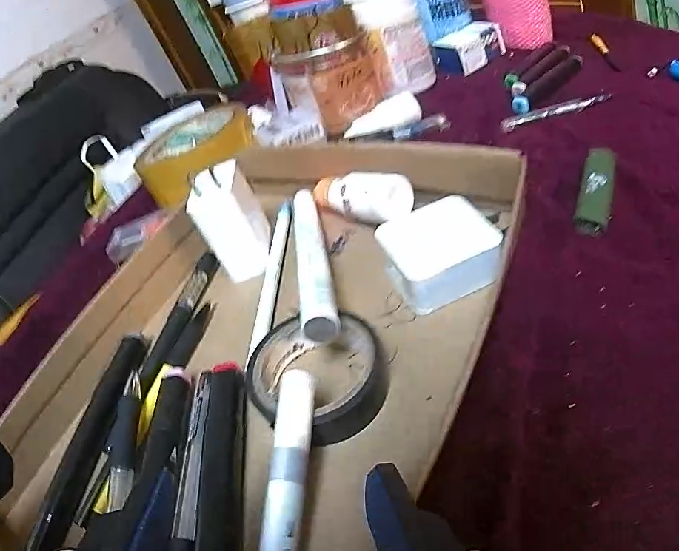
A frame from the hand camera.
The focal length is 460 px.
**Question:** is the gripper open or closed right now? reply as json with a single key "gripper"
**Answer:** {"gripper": "open"}

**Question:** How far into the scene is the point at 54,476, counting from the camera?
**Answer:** 0.177 metres.

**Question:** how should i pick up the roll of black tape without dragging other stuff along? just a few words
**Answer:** move the white tubes off it first

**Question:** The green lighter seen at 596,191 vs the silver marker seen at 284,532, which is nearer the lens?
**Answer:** The silver marker.

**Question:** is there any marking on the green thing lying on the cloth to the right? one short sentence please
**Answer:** yes, it has a small whitish design printed on its side.

